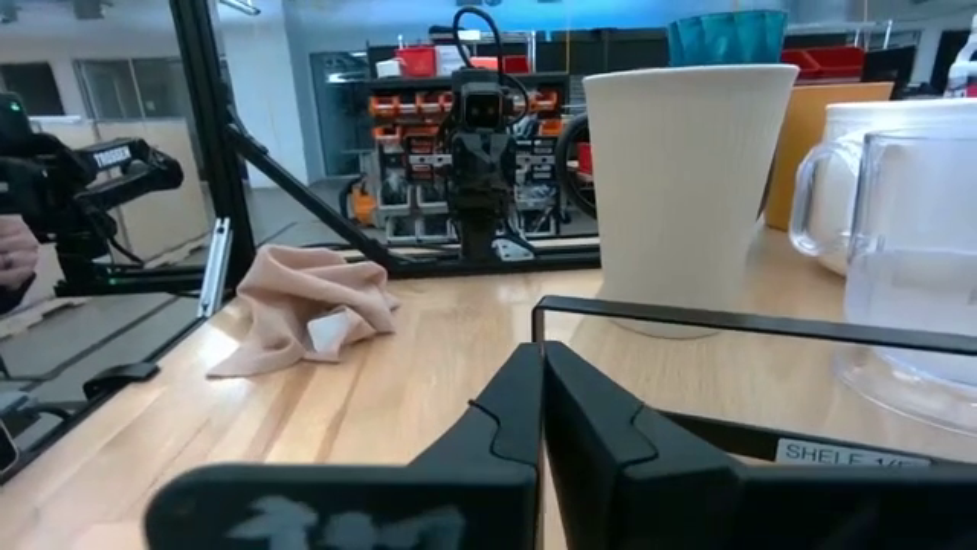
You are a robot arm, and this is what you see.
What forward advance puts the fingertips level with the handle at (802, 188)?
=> Approximately 0.103 m.
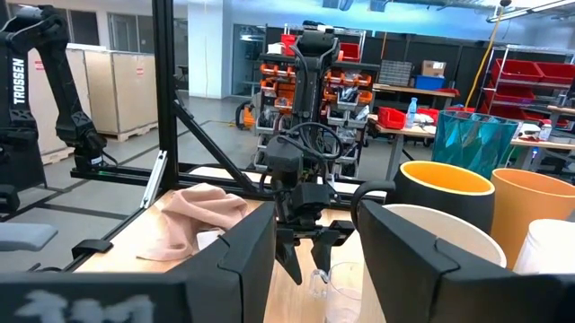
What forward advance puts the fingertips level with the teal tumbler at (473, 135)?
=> Approximately 0.236 m.
